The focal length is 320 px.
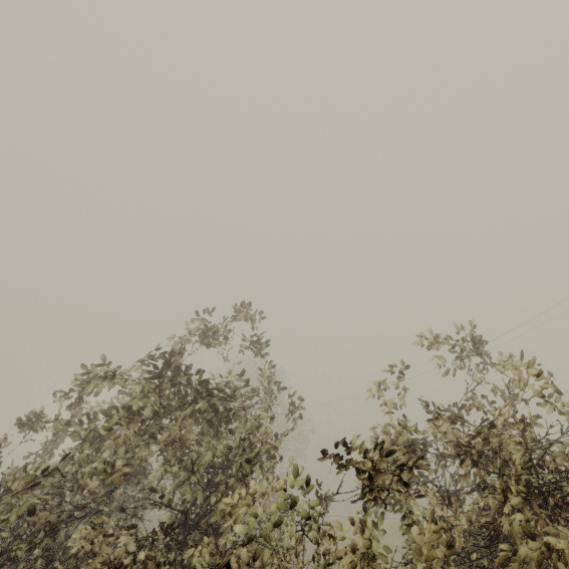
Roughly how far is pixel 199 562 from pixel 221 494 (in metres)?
3.26

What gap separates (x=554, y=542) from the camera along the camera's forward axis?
2274 mm

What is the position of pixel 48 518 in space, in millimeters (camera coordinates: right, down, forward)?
(-2979, 2993, 4224)

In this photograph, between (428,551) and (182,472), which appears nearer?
(428,551)

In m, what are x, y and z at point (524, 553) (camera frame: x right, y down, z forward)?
(1.77, 2.00, 2.33)

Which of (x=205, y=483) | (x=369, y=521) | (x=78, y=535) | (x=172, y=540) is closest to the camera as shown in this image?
(x=369, y=521)

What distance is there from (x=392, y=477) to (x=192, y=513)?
15.2ft

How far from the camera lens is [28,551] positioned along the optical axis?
14.8ft

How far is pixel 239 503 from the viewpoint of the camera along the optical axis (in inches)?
179

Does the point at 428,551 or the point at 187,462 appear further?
the point at 187,462

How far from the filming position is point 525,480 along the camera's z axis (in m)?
2.84

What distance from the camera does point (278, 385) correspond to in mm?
7172

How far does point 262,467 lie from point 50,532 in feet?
9.62

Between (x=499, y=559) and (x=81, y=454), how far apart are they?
5.72 metres

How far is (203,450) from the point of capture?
687 cm

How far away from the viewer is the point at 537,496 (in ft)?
8.49

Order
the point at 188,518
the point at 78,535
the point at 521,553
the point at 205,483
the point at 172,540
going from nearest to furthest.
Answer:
the point at 521,553
the point at 78,535
the point at 172,540
the point at 188,518
the point at 205,483

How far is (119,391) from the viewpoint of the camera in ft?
19.2

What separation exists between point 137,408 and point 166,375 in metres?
0.61

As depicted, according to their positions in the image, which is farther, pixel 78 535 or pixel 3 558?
pixel 3 558

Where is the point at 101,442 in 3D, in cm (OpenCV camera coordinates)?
(-311, 274, 565)

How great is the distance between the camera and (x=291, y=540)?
337 cm
